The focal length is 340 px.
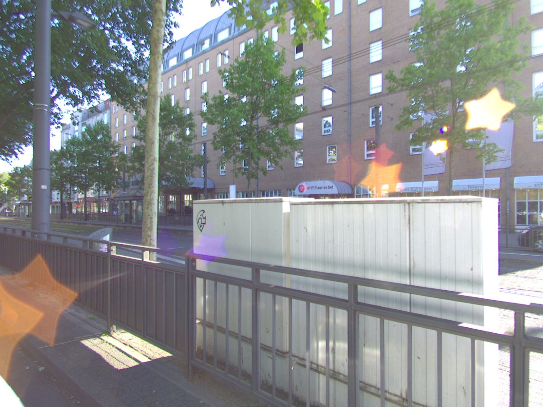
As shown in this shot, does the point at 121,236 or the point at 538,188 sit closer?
the point at 121,236

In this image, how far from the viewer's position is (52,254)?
15.9 ft

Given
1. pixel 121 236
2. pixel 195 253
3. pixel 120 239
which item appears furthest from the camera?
pixel 121 236

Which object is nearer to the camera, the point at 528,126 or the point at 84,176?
the point at 528,126

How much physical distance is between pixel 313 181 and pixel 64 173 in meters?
41.4

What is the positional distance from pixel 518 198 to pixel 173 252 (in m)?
23.2

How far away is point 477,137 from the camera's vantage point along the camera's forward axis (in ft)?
38.1

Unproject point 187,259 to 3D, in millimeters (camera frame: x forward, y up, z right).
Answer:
(9882, -1613, -2496)

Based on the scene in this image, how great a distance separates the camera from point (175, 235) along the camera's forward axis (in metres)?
22.3

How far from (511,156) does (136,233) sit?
24271mm

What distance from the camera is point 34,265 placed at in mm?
5411

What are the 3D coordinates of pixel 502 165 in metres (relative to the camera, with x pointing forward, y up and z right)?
(19.99, 2.09, 13.07)

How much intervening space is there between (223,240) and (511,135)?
17.1 meters

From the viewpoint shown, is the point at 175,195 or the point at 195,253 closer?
the point at 195,253

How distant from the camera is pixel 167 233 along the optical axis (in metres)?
23.0

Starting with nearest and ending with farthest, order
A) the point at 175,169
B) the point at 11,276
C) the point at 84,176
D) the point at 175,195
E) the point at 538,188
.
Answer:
the point at 11,276
the point at 538,188
the point at 175,169
the point at 84,176
the point at 175,195

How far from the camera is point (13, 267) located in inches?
244

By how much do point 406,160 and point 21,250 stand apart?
90.0ft

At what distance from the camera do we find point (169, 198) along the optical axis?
51.0 metres

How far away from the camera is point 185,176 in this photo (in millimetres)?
29698

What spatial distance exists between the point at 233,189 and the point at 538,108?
106 ft

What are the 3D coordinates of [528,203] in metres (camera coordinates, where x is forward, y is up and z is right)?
(23.38, 0.01, 16.97)

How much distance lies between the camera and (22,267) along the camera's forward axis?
5848 millimetres
